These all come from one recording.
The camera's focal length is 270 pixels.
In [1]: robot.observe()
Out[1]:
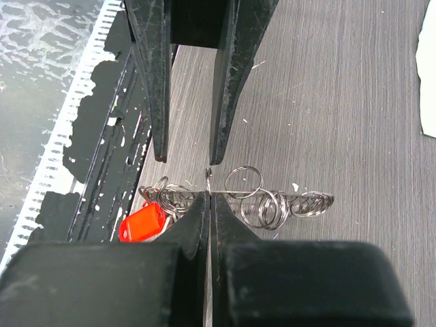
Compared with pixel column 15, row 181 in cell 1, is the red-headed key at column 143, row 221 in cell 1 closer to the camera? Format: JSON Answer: {"result": true}
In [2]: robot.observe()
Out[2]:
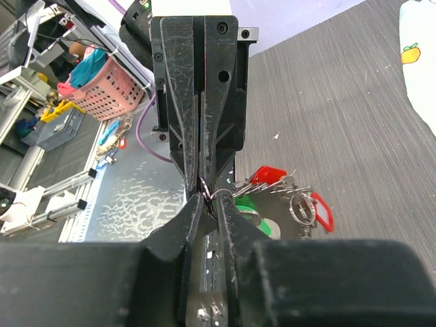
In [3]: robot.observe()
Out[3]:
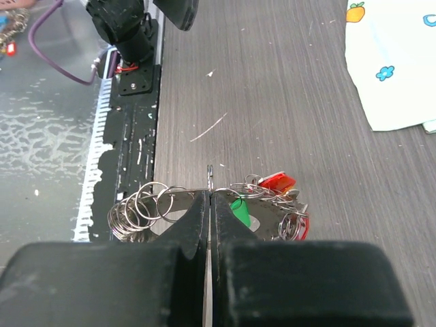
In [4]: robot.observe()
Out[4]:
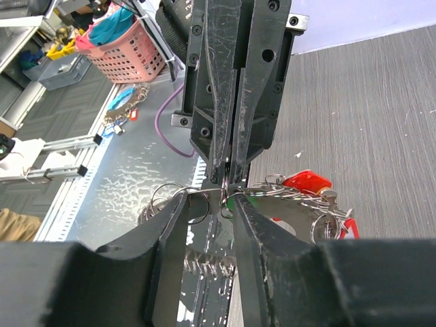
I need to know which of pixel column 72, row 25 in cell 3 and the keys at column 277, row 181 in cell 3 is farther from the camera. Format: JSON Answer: {"result": "pixel column 72, row 25 in cell 3"}
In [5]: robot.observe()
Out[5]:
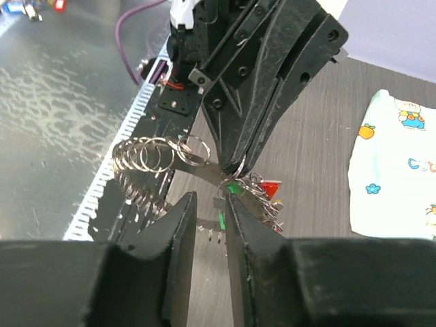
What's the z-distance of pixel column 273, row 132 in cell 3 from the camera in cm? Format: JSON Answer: {"result_cm": 42.9}
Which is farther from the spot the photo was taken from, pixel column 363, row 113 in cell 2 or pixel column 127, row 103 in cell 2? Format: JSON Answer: {"result": "pixel column 127, row 103 in cell 2"}
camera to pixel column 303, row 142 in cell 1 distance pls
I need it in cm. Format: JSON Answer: {"result_cm": 34.4}
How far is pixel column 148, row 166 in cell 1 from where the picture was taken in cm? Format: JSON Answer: {"result_cm": 33.7}
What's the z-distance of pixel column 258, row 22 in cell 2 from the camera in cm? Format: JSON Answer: {"result_cm": 72.9}
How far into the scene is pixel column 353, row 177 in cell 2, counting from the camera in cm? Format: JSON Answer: {"result_cm": 43.5}
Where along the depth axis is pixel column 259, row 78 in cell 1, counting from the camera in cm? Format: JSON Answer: {"result_cm": 37.0}
